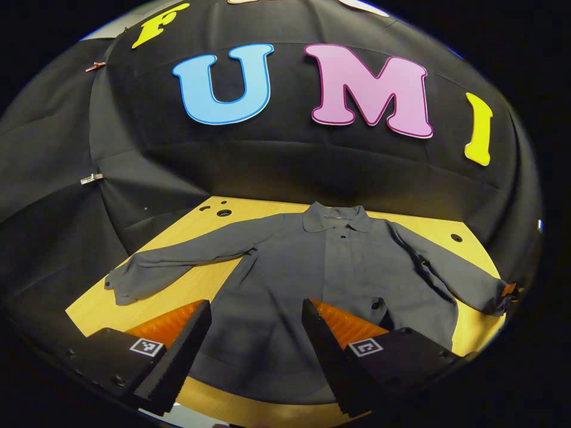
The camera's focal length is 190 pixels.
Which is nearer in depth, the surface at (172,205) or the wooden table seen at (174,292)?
The wooden table seen at (174,292)
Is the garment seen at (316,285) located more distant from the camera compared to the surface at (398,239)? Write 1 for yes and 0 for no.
0
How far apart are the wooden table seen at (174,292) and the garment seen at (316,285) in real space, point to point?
285 millimetres
